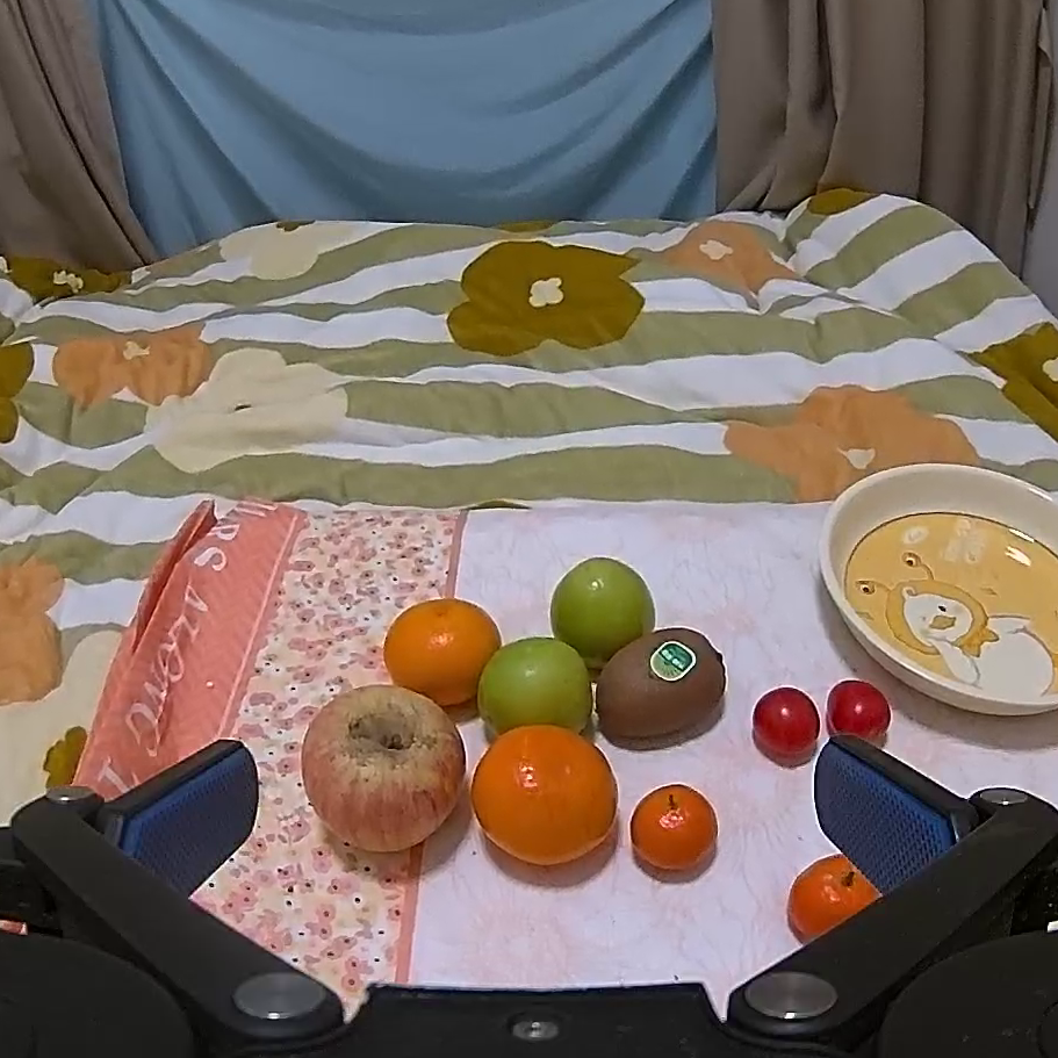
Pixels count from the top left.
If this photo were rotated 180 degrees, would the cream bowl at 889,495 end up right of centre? no
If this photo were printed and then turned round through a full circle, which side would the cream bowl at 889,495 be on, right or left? right
